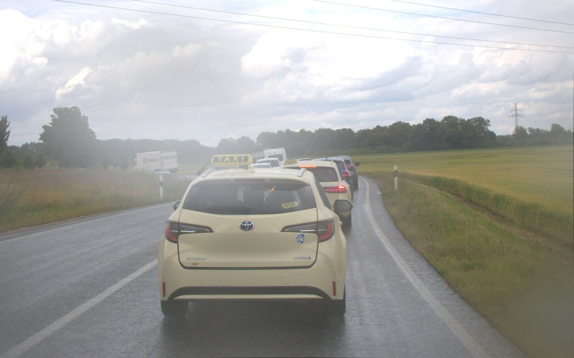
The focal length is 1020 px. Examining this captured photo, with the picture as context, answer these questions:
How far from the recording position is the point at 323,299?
28.9 feet

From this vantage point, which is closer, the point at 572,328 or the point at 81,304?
the point at 572,328

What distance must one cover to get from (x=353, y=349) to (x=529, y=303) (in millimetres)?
3002

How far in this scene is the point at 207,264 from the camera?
8.75 meters

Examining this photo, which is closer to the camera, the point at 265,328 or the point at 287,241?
the point at 287,241

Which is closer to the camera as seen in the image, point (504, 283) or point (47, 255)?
point (504, 283)

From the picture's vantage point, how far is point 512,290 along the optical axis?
38.3ft

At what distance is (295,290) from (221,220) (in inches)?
34.2

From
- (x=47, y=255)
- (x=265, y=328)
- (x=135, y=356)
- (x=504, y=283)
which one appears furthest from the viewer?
(x=47, y=255)

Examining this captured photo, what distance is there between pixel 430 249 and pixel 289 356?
9.15 metres

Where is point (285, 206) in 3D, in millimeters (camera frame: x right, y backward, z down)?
(-2, -10739, 327)

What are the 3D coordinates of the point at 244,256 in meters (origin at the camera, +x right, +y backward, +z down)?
(-0.35, -8.72, 0.69)

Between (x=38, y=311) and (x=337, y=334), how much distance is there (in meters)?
3.28

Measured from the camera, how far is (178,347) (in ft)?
28.1

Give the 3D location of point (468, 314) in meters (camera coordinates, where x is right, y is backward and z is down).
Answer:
(1.84, -10.28, 1.39)

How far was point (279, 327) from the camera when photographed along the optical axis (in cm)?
931

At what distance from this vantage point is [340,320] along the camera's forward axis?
900cm

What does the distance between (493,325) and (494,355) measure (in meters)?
1.32

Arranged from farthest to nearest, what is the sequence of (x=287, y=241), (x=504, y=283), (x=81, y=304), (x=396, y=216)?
(x=396, y=216), (x=504, y=283), (x=81, y=304), (x=287, y=241)

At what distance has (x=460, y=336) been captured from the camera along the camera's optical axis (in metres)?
8.84

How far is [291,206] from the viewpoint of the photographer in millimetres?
9833

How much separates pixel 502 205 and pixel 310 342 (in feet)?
93.3

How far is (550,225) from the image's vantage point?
26879mm
